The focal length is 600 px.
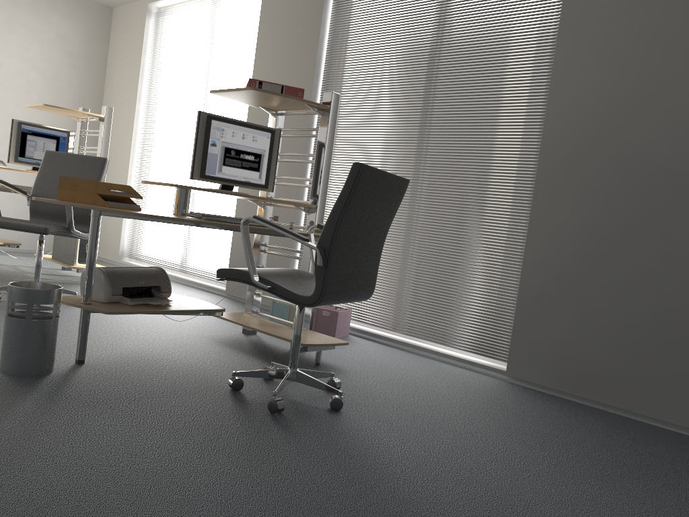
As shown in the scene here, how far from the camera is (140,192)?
6.81m

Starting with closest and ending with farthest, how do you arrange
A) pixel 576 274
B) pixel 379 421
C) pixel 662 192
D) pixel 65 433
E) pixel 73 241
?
pixel 65 433
pixel 379 421
pixel 662 192
pixel 576 274
pixel 73 241

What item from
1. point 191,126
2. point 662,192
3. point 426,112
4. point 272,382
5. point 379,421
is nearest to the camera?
point 379,421

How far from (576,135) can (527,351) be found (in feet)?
4.21

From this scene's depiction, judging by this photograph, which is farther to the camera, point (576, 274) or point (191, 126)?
point (191, 126)

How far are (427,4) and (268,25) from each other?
164 centimetres

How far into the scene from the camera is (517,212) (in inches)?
145

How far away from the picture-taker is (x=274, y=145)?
11.6ft

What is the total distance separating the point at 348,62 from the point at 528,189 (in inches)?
73.7

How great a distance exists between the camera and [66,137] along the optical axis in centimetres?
536

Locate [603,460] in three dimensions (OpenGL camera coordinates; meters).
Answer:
(1.04, -0.81, -2.40)

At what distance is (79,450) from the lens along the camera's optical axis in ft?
6.06

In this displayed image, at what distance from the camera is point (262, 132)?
3479 mm

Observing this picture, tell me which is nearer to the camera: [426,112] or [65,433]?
[65,433]

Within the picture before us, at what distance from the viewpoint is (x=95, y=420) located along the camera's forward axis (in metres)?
2.10

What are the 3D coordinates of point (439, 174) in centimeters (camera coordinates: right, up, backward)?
(65, 57, -408)

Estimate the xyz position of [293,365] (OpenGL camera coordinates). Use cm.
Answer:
(-23, -48, -269)

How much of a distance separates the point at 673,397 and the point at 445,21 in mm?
2751

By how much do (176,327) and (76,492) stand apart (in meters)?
2.29

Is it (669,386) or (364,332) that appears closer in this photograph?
(669,386)

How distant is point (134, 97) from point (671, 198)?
222 inches

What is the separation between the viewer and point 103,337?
3312mm

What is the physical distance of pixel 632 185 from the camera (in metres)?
3.19
